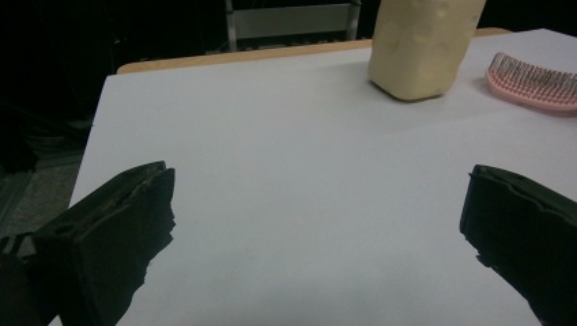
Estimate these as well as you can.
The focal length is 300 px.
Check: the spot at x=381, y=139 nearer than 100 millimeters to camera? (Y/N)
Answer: N
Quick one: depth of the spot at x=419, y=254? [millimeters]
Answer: 187
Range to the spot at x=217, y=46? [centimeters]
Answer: 177.3
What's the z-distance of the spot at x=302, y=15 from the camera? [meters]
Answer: 1.714
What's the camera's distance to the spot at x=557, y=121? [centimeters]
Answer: 31.7
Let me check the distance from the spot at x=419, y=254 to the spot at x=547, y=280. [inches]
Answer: 5.1
